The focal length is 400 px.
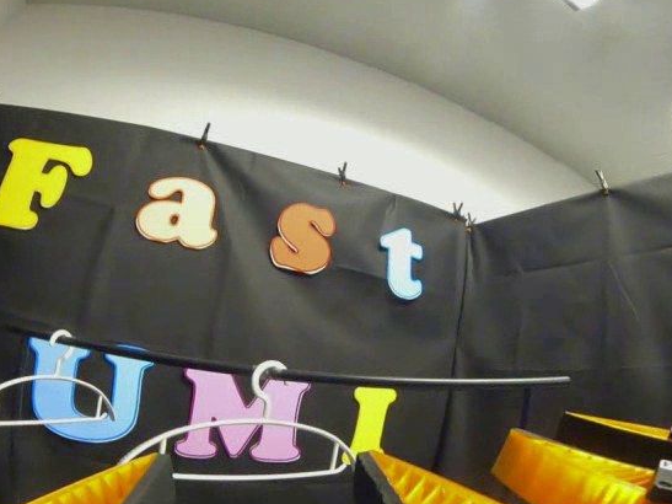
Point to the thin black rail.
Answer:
(414, 376)

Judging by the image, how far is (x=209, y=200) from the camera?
1.119 m

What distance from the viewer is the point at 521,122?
7.501 ft

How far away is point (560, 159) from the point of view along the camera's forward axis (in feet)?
8.273

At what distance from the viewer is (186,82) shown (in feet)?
5.283

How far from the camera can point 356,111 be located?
1.959 m

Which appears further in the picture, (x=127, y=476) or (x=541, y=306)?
(x=541, y=306)

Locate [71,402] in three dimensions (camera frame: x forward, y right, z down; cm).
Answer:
(73.6, -63.4, 41.9)

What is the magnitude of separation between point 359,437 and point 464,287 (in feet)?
2.364

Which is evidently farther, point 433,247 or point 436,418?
point 433,247

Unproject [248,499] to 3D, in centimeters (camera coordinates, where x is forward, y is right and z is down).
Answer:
(84.6, -20.5, 75.8)

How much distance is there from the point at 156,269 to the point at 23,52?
1669 mm

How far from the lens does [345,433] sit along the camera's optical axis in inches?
41.73

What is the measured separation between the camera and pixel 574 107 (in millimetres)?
2014

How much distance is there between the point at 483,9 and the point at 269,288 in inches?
75.24

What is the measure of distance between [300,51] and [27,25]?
5.303ft

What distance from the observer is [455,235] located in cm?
150.2
